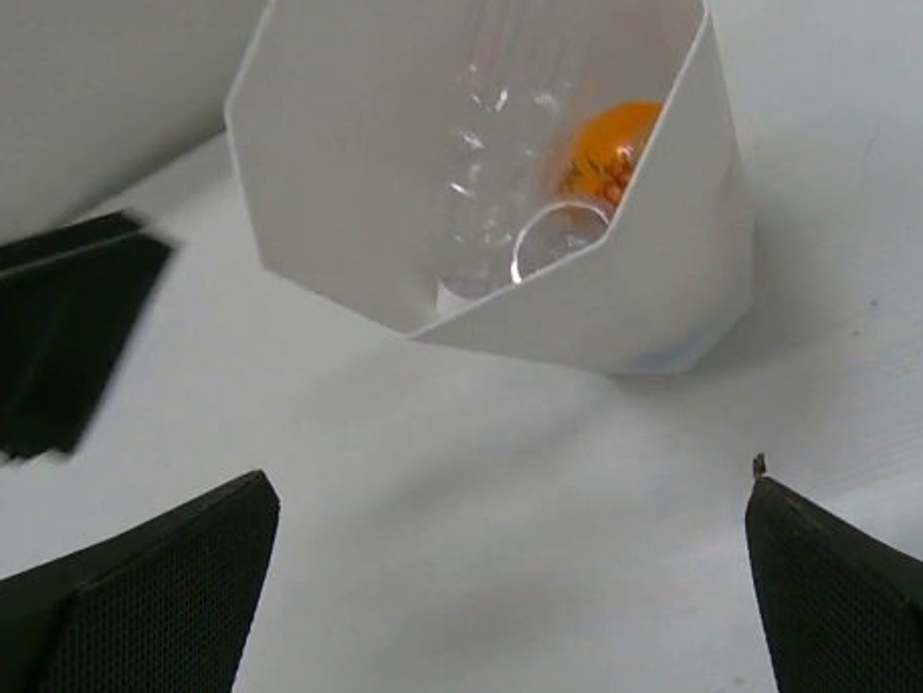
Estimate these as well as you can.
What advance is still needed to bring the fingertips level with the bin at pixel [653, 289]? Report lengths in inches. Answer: Around 6.8 inches to go.
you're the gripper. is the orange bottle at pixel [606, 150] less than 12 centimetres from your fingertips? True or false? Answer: False
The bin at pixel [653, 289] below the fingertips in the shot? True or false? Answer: False.
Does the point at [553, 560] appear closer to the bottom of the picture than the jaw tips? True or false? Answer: True.
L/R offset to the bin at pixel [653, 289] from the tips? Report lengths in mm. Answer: That's 53 millimetres to the right.
